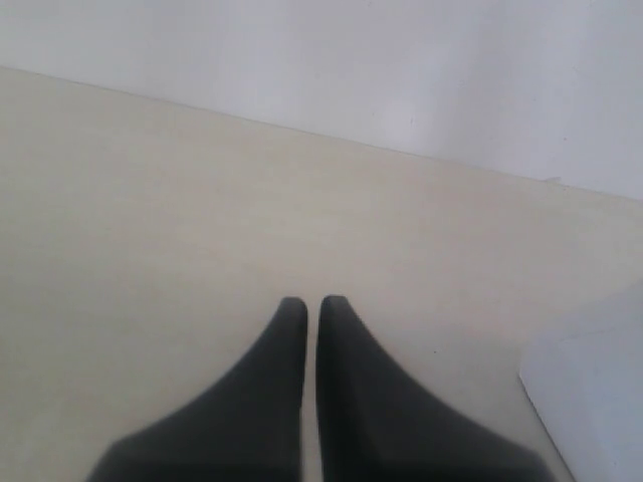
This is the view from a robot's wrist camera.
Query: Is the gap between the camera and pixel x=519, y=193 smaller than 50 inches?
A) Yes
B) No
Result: A
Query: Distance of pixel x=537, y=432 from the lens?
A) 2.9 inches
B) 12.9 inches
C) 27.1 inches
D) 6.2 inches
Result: B
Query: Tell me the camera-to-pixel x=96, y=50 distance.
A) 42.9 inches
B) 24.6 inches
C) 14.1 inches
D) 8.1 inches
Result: B
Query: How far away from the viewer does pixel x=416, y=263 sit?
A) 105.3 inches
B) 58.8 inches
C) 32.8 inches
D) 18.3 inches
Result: D
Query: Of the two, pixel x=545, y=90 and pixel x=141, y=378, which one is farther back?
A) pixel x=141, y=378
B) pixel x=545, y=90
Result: B
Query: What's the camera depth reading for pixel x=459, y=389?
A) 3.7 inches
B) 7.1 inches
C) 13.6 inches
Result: C
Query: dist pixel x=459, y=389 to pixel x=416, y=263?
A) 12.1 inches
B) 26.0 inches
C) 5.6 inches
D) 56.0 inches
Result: C
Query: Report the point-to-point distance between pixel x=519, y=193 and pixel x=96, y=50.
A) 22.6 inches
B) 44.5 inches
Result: A
